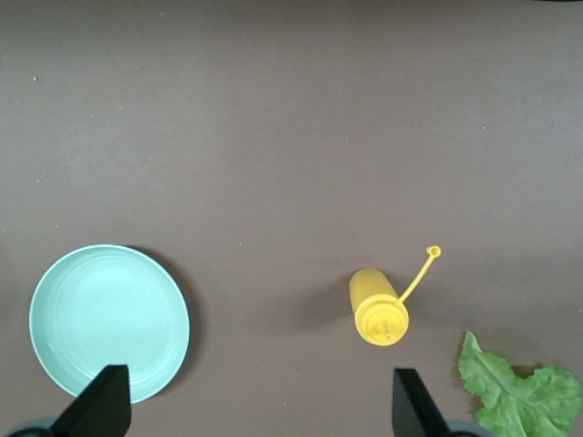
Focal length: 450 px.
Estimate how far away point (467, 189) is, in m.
0.525
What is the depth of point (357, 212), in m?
0.535
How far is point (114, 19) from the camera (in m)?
0.538
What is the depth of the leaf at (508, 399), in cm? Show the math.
True span: about 13.7 cm
Edges: (463, 381), (571, 424)
Span in the image = sqrt((571 - 463)^2 + (424 - 381)^2) = 116 px
Depth = focal length * true span / span in the image = 450 * 13.7 / 116 = 53.1 cm
